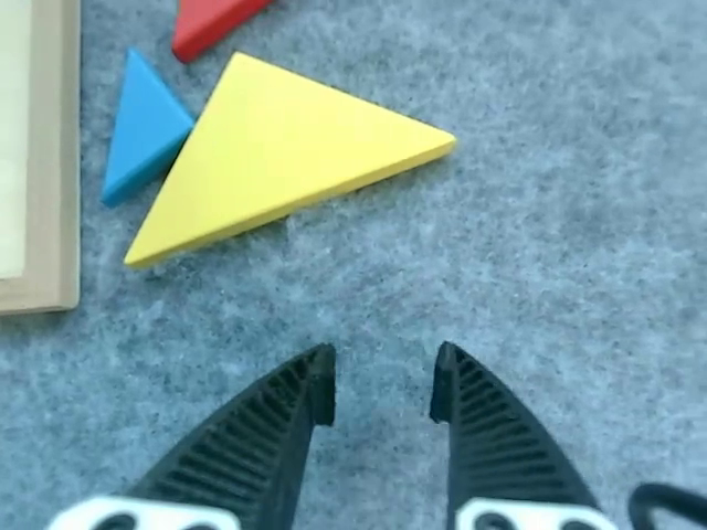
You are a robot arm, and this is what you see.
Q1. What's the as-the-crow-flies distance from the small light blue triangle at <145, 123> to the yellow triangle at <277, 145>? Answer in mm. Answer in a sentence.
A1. From the small light blue triangle at <145, 123> to the yellow triangle at <277, 145> it is 38 mm.

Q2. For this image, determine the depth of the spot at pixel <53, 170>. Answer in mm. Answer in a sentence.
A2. In this image, the depth of the spot at pixel <53, 170> is roughly 140 mm.

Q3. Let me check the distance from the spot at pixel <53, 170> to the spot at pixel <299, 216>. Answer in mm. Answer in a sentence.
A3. The distance from the spot at pixel <53, 170> to the spot at pixel <299, 216> is 70 mm.

